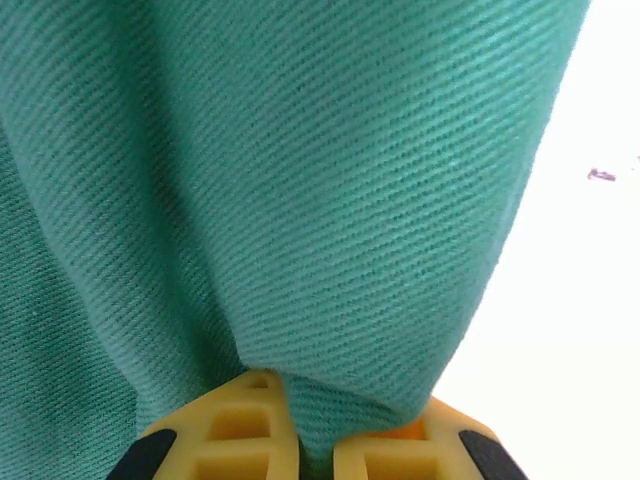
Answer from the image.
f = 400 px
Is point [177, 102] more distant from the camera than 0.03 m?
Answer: yes
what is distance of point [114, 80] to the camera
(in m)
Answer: 0.064 m
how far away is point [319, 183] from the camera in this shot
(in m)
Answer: 0.057 m
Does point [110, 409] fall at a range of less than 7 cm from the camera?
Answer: no
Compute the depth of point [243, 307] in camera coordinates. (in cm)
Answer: 7.1 cm
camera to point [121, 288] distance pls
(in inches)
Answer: 3.0 in
